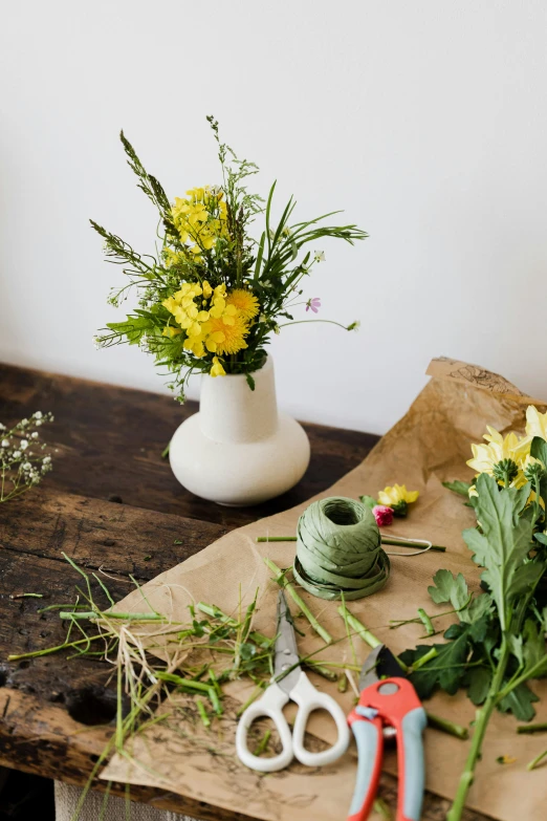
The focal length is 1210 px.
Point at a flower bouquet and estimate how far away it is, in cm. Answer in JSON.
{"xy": [223, 321], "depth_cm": 101.2}
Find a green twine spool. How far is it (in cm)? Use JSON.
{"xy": [340, 549], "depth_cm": 96.2}
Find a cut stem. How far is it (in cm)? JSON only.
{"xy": [383, 540], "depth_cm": 105.0}
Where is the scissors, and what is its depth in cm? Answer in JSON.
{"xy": [282, 697], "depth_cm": 87.9}
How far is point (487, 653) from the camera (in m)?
0.898
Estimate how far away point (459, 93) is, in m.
1.126
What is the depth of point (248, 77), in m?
1.183
